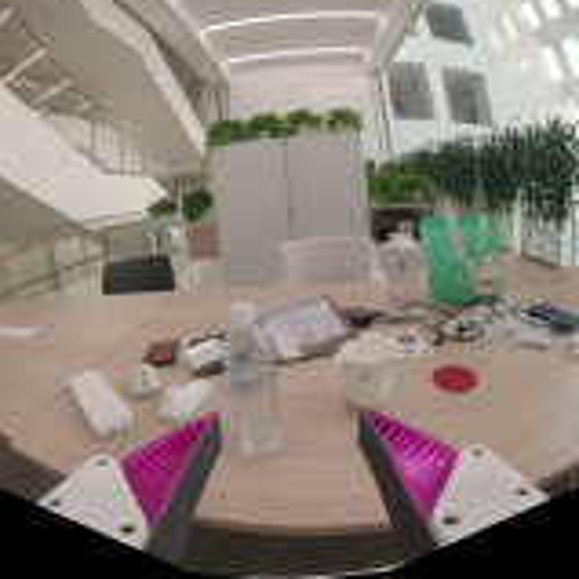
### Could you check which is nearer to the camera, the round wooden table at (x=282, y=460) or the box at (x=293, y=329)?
The round wooden table.

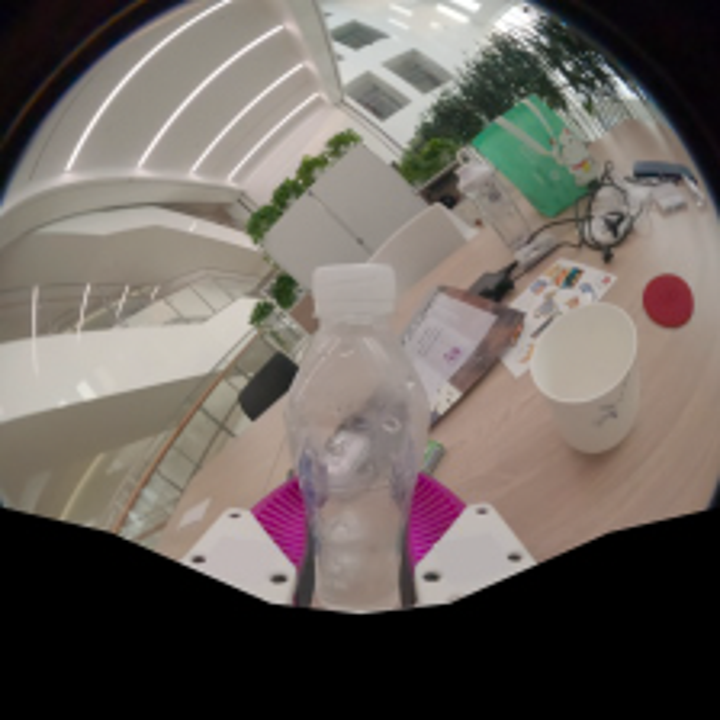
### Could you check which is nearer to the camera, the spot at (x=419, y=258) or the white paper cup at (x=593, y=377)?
The white paper cup at (x=593, y=377).

